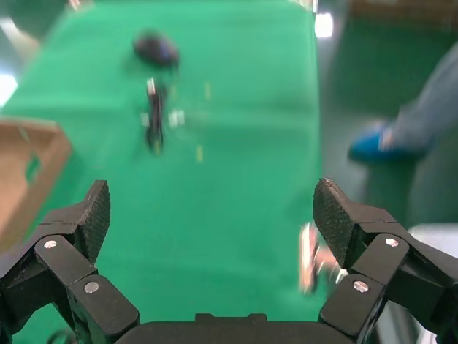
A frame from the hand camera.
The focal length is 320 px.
i need the depth for the mouse
Roughly is fine. Use a full sentence.
Answer:
Relative to the camera, the mouse sits at a depth of 0.60 m.
how long the mouse in real life
Roughly is fine. Use a full sentence.
Answer:
Measured along its longest side, the mouse is about 0.09 m.
